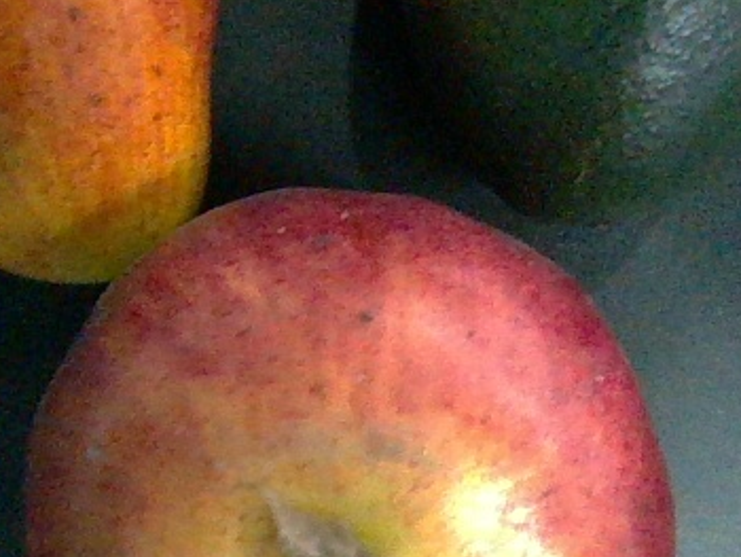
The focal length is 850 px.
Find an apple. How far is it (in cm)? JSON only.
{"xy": [354, 524], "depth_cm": 7.4}
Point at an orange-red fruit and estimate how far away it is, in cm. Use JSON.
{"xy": [13, 68], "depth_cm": 9.8}
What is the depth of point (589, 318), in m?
0.086
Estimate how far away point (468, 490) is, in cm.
7.3
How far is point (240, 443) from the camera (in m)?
0.074
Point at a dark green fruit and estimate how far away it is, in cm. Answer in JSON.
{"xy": [617, 26], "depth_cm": 9.9}
